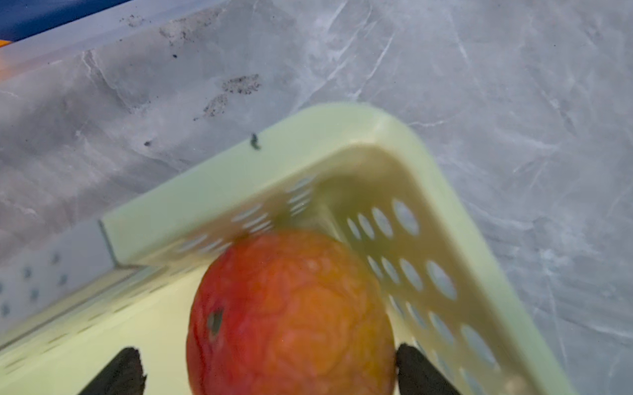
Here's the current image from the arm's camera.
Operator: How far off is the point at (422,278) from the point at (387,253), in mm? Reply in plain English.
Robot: ~17 millimeters
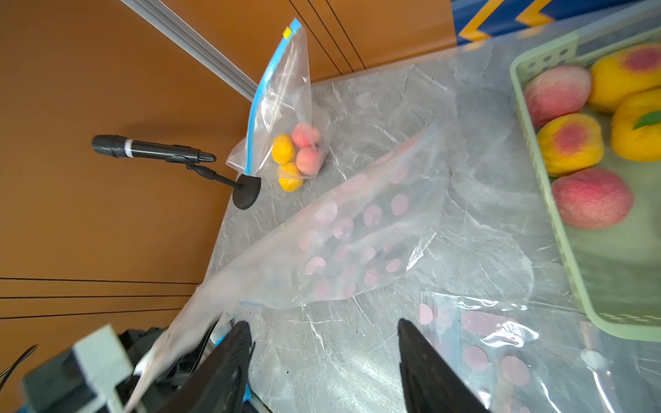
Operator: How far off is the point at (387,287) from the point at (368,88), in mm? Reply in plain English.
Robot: ~405 millimeters
